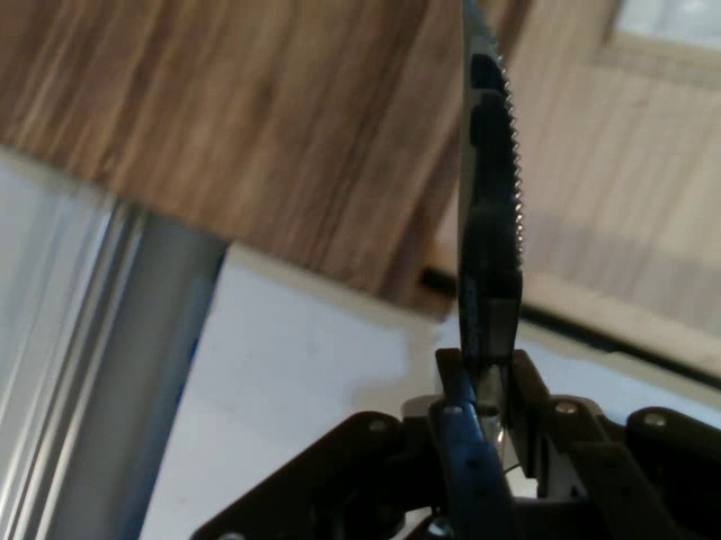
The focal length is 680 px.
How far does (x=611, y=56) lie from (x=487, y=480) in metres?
0.407

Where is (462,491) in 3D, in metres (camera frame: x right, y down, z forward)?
(0.015, 0.034, 0.105)

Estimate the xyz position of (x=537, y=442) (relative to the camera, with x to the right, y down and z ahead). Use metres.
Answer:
(0.037, 0.037, 0.144)

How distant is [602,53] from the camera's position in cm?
44.9

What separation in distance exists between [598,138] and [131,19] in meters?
0.311

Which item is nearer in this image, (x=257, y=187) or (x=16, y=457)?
(x=257, y=187)

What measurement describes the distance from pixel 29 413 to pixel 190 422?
14.7 cm

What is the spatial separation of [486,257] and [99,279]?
0.490 metres

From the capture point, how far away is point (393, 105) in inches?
14.65

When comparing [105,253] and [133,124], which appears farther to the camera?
[105,253]

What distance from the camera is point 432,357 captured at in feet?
1.576

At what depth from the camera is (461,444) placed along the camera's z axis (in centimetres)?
12.0

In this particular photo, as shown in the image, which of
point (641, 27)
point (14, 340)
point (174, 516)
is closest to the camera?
point (641, 27)

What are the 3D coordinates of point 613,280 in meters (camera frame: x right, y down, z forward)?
(0.159, 0.007, 0.433)

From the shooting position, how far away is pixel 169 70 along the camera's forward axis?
0.426 metres

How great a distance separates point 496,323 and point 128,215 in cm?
48.1

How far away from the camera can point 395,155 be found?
0.366m

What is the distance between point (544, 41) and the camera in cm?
46.1

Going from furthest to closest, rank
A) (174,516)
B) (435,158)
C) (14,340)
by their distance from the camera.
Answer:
(14,340) > (174,516) > (435,158)

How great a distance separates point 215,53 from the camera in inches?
16.36

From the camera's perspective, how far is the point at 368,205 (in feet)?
1.201

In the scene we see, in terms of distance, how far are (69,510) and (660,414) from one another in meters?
0.557
